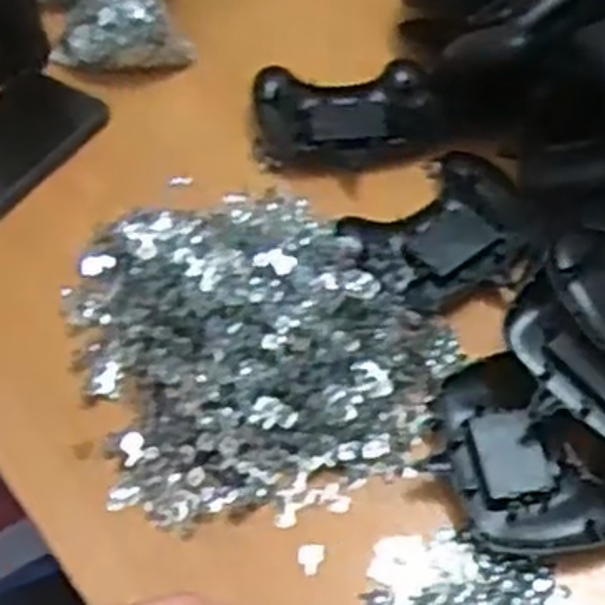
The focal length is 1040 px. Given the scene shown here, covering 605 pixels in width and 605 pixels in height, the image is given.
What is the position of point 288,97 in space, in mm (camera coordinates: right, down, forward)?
(-9, -149, 772)

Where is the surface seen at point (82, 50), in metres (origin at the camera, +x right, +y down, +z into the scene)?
(-0.161, -0.185, 0.805)

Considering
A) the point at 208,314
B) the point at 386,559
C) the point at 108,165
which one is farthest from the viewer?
the point at 108,165

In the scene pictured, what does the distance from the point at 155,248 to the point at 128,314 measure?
0.05 meters

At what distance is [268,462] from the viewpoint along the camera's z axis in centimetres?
57.9

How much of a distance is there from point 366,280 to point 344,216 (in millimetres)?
67

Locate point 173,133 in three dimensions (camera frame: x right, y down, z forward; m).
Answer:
(-0.093, -0.124, 0.793)

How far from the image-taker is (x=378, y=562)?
555mm

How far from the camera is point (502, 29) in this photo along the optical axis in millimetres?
669

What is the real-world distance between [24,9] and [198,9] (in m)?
0.13

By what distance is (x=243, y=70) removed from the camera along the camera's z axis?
0.82 meters

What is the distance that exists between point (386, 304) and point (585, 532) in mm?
180

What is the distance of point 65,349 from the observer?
0.67m

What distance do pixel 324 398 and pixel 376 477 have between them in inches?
2.09

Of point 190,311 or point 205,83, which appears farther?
point 205,83

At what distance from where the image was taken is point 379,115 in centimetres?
73.7

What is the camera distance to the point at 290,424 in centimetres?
57.9

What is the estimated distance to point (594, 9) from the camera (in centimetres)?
66.1

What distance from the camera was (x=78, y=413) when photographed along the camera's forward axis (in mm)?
630

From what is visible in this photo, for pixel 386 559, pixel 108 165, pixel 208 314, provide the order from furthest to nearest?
pixel 108 165, pixel 208 314, pixel 386 559

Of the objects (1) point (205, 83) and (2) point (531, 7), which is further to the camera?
(1) point (205, 83)

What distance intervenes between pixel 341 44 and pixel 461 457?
403 mm

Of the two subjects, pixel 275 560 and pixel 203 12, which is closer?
pixel 275 560
